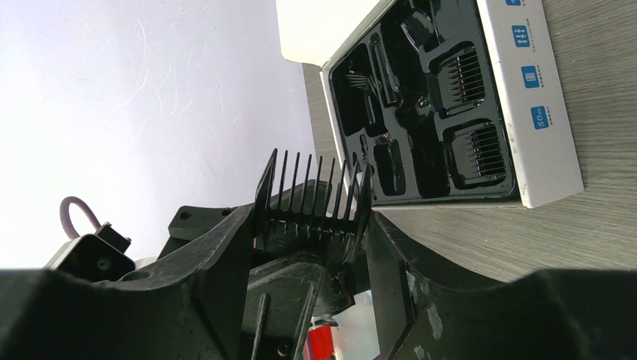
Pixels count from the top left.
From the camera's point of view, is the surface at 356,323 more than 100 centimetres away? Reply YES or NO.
NO
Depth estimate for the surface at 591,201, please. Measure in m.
approximately 0.232 metres
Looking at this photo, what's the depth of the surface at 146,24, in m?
approximately 0.624 metres
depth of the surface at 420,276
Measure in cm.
approximately 7.3 centimetres
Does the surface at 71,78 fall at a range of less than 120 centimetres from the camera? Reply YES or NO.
YES
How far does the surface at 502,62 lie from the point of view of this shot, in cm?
approximately 21.3 centimetres
